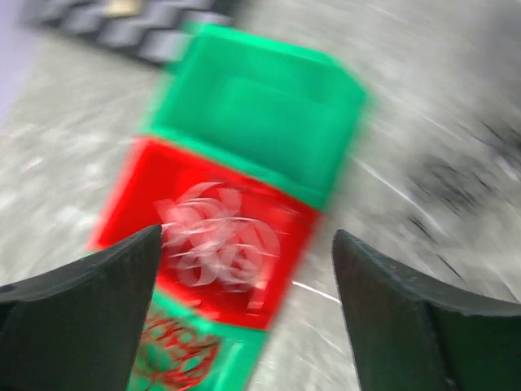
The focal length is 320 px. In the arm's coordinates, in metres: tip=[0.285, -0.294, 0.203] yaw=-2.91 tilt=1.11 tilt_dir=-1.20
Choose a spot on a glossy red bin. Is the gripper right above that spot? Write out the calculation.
Glossy red bin: pixel (238, 219)
Going straight down, the gripper lands at: (296, 250)
Gap right in the image ≈ -0.068 m
Gap up in the image ≈ 0.034 m
Image right, in the arm's axes = (cos(yaw), sin(yaw)) = (cos(-2.91), sin(-2.91)) = (-0.973, -0.230)
Image up, in the arm's axes = (-sin(yaw), cos(yaw)) = (0.230, -0.973)
Move = gap right × image right + gap up × image up = -0.068 × (-0.973, -0.230) + 0.034 × (0.230, -0.973) = (0.074, -0.017) m
New position = tip + move = (0.285, -0.294) + (0.074, -0.017) = (0.359, -0.311) m
Distance to move = √(0.074² + (-0.017)²) = 0.076 m
Lined up (within 0.02 m)? 0.076 ≥ 0.02, so no
